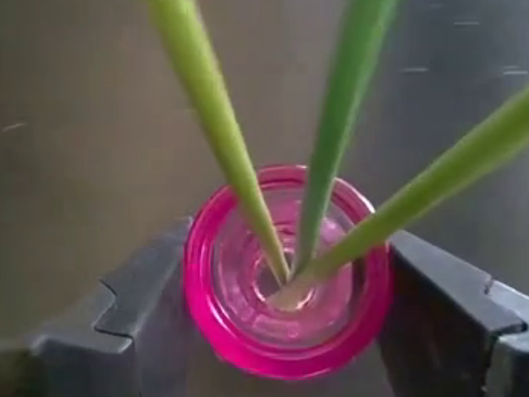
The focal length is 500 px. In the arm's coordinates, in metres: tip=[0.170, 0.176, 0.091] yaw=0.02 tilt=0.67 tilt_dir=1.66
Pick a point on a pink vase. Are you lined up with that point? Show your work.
Pink vase: pixel (298, 344)
Going straight down, the gripper lands at: (292, 237)
Offset right in the picture ≈ 0.000 m
Offset up in the picture ≈ -0.021 m
Picture right, in the arm's axes = (cos(yaw), sin(yaw)) = (cos(0.02), sin(0.02)) = (1.000, 0.020)
Picture up, in the arm's axes = (-sin(yaw), cos(yaw)) = (-0.020, 1.000)
Move = offset right · picture right + offset up · picture up = 0.000 · (1.000, 0.020) + (-0.021) · (-0.020, 1.000) = (0.000, -0.021) m
Target = tip + move = (0.170, 0.176) + (0.000, -0.021) = (0.170, 0.155) m
Distance to move = √(0.000² + (-0.021)²) = 0.021 m
Lined up (within 0.02 m)? 0.021 ≥ 0.02, so no
